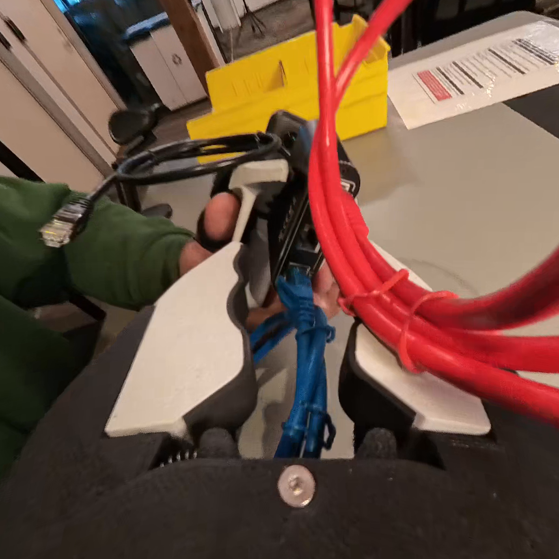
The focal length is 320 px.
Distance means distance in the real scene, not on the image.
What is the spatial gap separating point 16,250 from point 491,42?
0.746 m

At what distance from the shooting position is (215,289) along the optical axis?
0.101 metres

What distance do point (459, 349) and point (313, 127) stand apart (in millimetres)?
117

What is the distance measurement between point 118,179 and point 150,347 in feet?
0.536

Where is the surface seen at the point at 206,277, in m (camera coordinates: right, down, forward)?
(-0.023, -0.001, 0.106)

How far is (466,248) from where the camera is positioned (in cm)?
28.3

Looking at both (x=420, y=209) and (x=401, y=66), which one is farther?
(x=401, y=66)

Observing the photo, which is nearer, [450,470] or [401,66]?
[450,470]

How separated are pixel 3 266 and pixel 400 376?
15.94 inches

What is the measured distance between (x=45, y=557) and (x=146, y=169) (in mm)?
206

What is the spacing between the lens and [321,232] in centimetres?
9.9

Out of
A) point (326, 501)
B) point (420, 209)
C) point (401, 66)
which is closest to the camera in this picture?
point (326, 501)

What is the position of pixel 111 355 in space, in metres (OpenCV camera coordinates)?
(-0.040, 0.018, 0.081)

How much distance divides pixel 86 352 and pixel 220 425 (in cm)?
45.7

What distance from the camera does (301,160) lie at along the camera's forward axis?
142 mm

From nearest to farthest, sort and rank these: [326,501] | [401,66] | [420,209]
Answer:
[326,501] < [420,209] < [401,66]

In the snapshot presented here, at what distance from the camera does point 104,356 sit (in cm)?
8.1

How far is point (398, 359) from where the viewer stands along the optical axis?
7.6 cm

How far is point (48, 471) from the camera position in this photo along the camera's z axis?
60 millimetres

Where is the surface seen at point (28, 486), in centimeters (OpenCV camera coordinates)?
(-4.2, 3.4, 5.8)

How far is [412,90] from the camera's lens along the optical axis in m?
0.488

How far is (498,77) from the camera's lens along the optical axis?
0.428 meters
